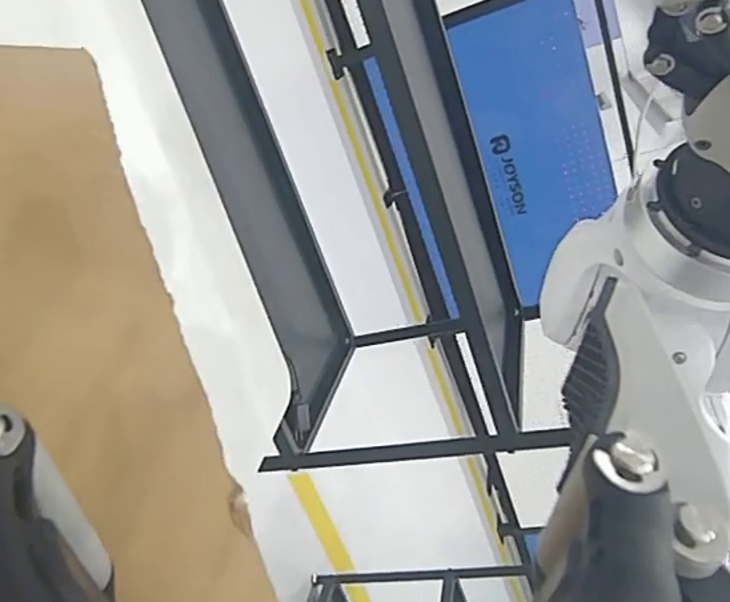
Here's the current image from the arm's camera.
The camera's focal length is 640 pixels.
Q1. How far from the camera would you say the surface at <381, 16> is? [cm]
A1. 66.6 cm

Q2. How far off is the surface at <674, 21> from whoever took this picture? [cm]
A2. 21.1 cm

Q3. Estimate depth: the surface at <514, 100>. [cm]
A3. 296.3 cm

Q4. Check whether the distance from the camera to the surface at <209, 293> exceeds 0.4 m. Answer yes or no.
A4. Yes

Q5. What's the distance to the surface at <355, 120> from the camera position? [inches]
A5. 118.7 in

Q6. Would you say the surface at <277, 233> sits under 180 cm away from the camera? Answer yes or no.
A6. Yes

